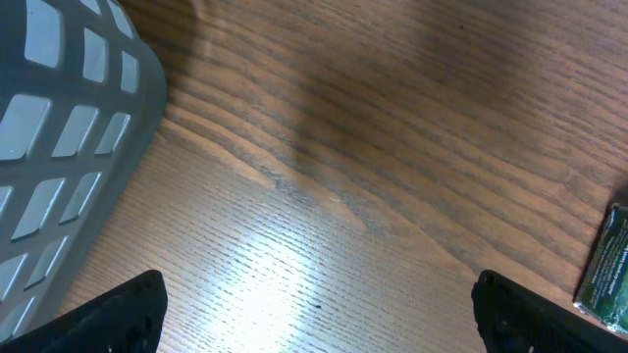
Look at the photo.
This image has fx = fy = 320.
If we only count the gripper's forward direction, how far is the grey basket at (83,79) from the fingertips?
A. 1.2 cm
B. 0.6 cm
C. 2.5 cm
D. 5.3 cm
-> D
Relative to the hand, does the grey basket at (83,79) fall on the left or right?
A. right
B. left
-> B
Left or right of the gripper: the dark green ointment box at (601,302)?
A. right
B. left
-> A
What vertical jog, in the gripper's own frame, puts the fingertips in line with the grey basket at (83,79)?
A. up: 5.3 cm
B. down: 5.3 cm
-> A
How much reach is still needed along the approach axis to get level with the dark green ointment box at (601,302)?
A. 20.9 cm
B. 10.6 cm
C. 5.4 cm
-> C
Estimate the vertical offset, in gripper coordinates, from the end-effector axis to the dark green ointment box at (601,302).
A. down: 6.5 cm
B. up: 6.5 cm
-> A
